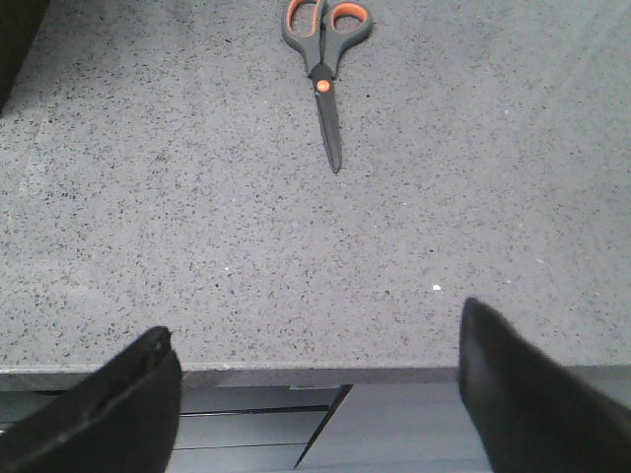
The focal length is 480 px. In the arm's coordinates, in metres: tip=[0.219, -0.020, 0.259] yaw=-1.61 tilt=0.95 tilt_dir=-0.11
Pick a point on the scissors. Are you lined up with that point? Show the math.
Scissors: at (322, 46)
Going straight down, the gripper lands at: (298, 459)
Gap right in the picture ≈ 0.020 m
Gap up in the picture ≈ 0.311 m
Picture right, in the arm's axes = (cos(yaw), sin(yaw)) = (cos(-1.61), sin(-1.61)) = (-0.039, -0.999)
Picture up, in the arm's axes = (-sin(yaw), cos(yaw)) = (0.999, -0.039)
Move = gap right × picture right + gap up × picture up = 0.020 × (-0.039, -0.999) + 0.311 × (0.999, -0.039) = (0.310, -0.032) m
Target = tip + move = (0.219, -0.020) + (0.310, -0.032) = (0.529, -0.052) m
Distance to move = √(0.310² + (-0.032)²) = 0.312 m
Lined up (within 0.02 m)? 0.312 ≥ 0.02, so no
